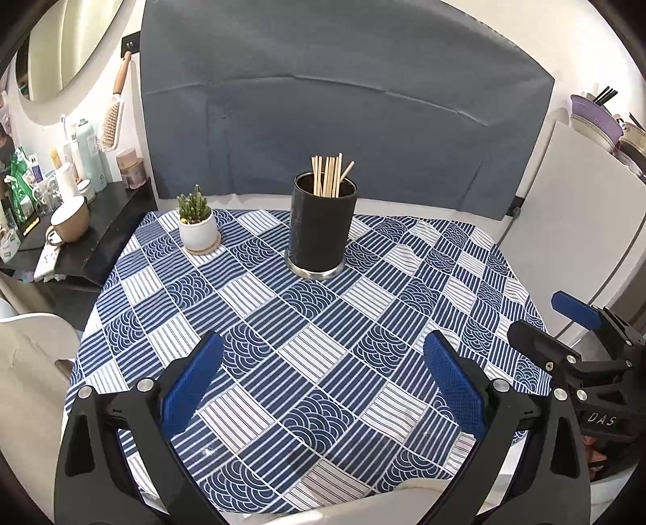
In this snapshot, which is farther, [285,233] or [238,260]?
[285,233]

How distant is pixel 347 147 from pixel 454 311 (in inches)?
17.36

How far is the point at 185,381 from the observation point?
72 mm

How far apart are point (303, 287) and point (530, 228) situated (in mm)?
850

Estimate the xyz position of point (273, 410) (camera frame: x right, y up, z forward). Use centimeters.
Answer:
(-6.1, -18.8, 27.3)

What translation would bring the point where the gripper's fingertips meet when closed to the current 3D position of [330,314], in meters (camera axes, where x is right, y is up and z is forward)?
(0.015, -0.048, 0.266)

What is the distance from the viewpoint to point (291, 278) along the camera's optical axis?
441 millimetres

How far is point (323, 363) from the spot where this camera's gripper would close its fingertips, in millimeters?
229

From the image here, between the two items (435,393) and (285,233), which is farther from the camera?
(285,233)

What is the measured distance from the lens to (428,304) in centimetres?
43.3

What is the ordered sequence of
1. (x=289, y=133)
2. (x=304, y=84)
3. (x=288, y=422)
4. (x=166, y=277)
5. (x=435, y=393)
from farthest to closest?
(x=289, y=133) → (x=304, y=84) → (x=166, y=277) → (x=435, y=393) → (x=288, y=422)

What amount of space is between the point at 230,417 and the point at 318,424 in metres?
0.11

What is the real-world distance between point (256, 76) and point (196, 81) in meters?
0.14

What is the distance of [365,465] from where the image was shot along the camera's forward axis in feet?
0.75

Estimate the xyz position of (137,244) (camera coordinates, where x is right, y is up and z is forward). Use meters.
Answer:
(-0.412, 0.041, 0.443)

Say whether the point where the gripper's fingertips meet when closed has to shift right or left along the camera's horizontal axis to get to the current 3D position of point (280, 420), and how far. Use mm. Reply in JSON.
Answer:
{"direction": "left", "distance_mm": 51}

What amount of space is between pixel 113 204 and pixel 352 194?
0.56m

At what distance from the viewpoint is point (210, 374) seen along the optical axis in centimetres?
9.2

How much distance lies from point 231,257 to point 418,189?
534mm

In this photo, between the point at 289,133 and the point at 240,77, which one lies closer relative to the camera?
the point at 240,77

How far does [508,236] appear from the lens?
794mm

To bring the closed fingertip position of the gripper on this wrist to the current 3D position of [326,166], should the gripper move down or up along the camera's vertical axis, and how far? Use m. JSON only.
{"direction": "up", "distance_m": 0.201}

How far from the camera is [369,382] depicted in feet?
1.04

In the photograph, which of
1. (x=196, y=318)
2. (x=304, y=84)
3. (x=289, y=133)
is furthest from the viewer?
(x=289, y=133)

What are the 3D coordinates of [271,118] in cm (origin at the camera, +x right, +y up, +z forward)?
(-11.4, 32.4, 48.6)

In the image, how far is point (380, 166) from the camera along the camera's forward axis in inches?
23.54

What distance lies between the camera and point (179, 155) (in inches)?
20.03
